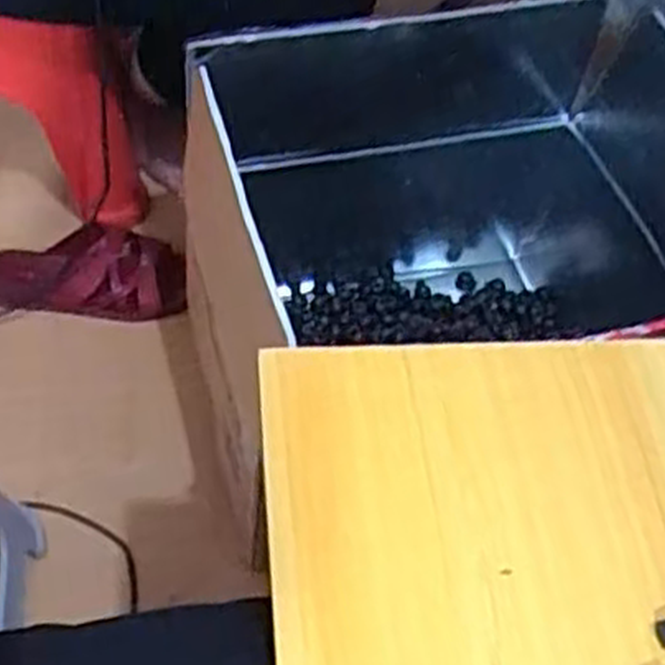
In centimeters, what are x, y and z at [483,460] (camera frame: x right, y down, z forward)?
(6.1, 5.2, 41.3)

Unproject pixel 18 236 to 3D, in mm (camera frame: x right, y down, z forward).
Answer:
(-352, -108, 1057)

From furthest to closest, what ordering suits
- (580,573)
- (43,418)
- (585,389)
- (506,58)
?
(43,418) → (506,58) → (585,389) → (580,573)

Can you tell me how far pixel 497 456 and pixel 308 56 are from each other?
48.0cm

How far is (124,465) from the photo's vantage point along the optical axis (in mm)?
956

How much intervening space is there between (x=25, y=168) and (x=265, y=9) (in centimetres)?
40.3

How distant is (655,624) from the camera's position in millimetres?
383

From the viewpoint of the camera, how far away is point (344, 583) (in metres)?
0.382

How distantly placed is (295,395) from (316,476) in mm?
36

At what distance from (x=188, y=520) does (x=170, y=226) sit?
40.5cm

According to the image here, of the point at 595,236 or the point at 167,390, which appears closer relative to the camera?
the point at 167,390

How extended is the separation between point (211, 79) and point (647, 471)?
50.1cm

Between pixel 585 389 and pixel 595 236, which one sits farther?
pixel 595 236

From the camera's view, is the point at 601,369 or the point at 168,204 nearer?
the point at 601,369

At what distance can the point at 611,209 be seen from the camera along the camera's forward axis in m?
1.069

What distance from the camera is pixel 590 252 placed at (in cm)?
111.2

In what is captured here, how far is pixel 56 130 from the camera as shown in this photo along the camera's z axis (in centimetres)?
101.5

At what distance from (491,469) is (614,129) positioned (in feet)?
2.171

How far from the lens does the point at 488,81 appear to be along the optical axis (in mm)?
873

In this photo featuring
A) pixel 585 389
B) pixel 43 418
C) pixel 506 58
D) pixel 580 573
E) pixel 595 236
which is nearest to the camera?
pixel 580 573

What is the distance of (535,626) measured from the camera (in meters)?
0.379

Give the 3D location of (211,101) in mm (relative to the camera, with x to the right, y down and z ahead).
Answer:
(-102, -194, 795)

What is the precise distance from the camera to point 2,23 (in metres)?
0.838
